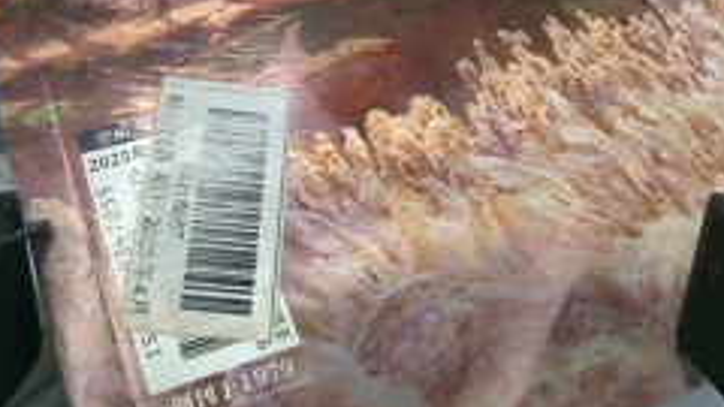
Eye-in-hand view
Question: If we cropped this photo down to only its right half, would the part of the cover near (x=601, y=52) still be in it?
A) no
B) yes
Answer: B)

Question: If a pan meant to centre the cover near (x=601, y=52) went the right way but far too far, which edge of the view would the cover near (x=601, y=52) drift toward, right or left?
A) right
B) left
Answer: B)

